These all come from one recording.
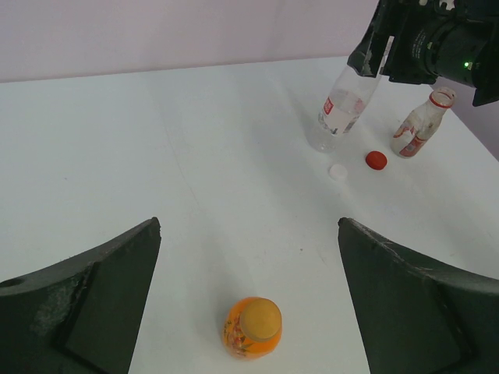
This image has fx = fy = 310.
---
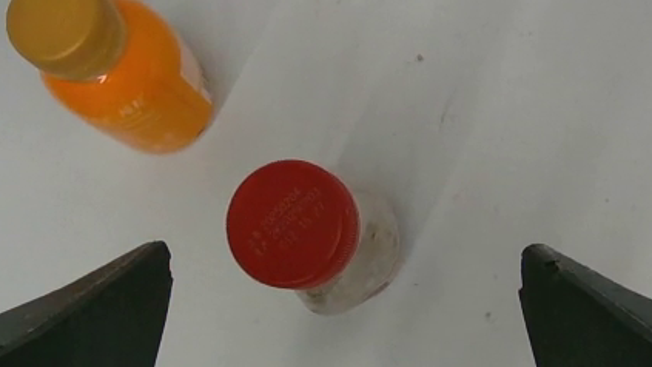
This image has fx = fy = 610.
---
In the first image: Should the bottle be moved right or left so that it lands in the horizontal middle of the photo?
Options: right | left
left
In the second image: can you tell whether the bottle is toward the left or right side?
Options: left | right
left
